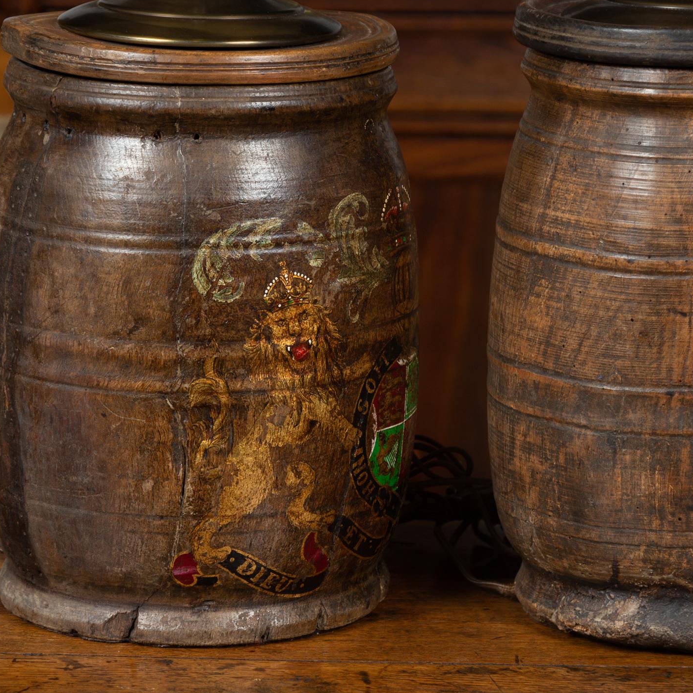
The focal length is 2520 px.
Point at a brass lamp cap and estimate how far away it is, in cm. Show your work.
Pixel: (199, 14)
Opposite edges: (61, 14), (341, 26)
Apparent size = sqrt((341 - 61)^2 + (26 - 14)^2) = 280 px
Real size: about 15.9 cm
Distance from the camera = focal length * real size / apparent size = 2520 * 15.9 / 280 = 143.1 cm
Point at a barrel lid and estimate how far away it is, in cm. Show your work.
Pixel: (201, 65)
Opposite edges: (1, 44), (395, 56)
Apparent size = sqrt((395 - 1)^2 + (56 - 44)^2) = 394 px
Real size: about 22.0 cm
Distance from the camera = focal length * real size / apparent size = 2520 * 22.0 / 394 = 140.7 cm
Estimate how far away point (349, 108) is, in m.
1.435
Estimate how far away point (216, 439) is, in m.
1.423
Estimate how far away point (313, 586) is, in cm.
149.1
